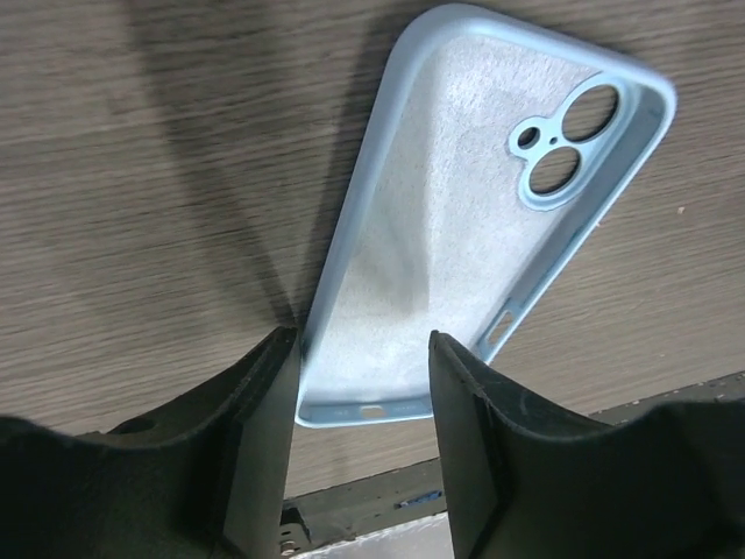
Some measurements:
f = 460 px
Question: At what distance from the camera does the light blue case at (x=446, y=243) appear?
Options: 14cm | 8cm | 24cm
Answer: 14cm

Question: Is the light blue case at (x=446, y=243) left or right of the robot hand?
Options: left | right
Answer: right

